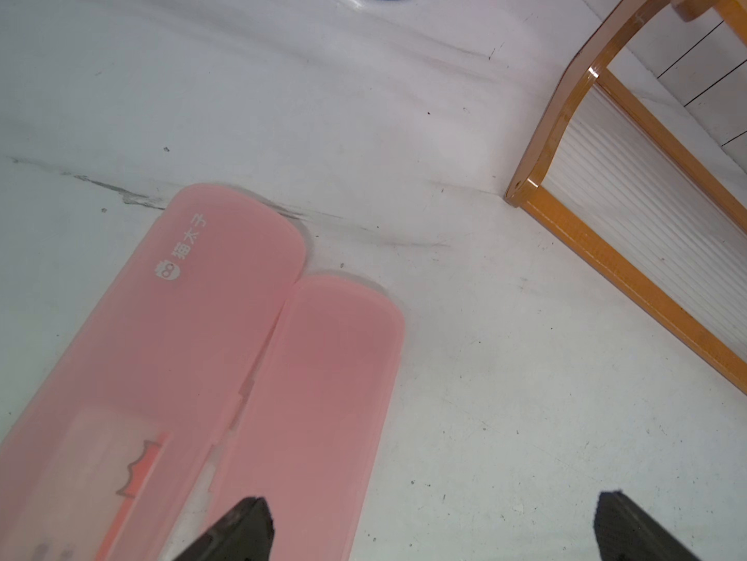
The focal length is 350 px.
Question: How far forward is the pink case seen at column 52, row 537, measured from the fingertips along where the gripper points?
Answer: 3.0 cm

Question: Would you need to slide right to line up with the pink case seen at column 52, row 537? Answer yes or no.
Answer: No

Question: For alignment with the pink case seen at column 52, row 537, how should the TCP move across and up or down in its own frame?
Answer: 15.7 cm to the left, 5.9 cm down

